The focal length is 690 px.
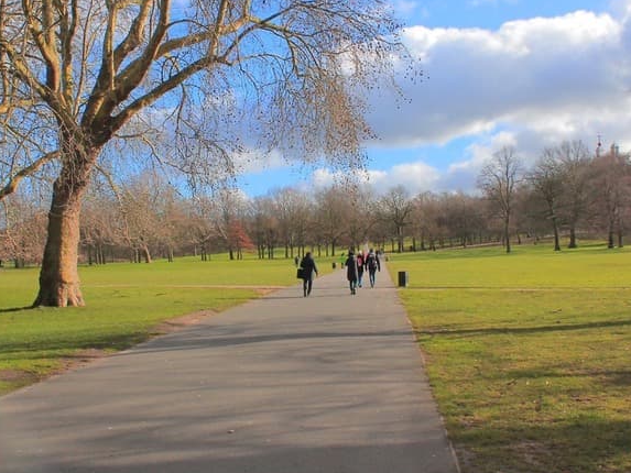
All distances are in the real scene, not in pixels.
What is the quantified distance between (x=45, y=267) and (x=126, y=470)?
15.5 m

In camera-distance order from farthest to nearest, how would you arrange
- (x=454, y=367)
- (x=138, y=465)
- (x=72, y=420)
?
(x=454, y=367)
(x=72, y=420)
(x=138, y=465)

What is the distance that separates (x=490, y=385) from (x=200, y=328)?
800 centimetres

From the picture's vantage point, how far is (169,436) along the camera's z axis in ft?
19.5

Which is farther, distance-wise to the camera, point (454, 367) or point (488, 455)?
point (454, 367)

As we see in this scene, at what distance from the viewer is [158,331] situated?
46.5ft

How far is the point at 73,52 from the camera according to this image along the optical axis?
19.8 metres

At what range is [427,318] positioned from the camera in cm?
1593

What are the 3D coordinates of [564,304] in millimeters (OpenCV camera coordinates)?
(6814, 1851, 19126)

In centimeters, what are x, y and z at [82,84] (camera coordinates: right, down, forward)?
(-664, -434, 1920)

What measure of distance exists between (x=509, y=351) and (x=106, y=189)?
12.1 metres

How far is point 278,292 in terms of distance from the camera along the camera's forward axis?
28.1 metres

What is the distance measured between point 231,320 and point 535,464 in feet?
38.2

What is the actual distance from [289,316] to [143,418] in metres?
10.2

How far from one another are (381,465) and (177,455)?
1.58 metres

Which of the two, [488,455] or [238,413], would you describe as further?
[238,413]

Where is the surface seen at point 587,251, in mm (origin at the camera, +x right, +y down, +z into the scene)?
(31205, 1680, 80072)

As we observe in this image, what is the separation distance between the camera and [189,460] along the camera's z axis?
5.26 m

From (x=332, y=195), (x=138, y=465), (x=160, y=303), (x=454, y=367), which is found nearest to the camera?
(x=138, y=465)

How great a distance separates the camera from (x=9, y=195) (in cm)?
1825

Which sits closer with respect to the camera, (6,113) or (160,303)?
(6,113)

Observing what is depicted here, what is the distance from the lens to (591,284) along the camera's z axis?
2805 centimetres

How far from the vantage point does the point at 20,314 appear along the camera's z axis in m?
18.6
